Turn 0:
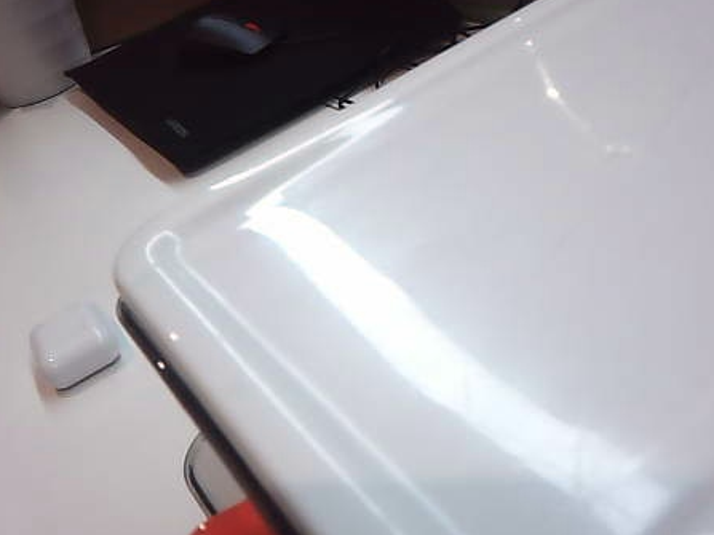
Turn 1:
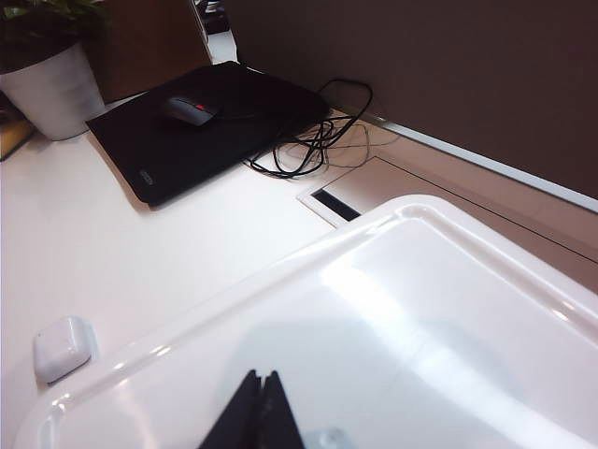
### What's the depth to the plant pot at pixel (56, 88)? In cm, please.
65.3

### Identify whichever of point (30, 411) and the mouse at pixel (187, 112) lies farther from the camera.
mouse at pixel (187, 112)

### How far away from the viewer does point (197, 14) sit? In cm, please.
82.6

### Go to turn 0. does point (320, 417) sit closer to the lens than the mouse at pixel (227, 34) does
yes

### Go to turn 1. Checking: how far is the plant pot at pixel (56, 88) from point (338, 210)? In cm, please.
52.3

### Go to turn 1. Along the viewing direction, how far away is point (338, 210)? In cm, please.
39.6

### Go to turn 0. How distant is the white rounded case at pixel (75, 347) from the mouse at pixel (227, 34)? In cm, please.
38.4

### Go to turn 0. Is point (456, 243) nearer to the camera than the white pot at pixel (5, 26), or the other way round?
point (456, 243)

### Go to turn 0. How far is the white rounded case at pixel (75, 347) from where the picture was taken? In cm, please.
38.1

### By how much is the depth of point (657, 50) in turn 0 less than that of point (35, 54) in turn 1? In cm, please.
50.3

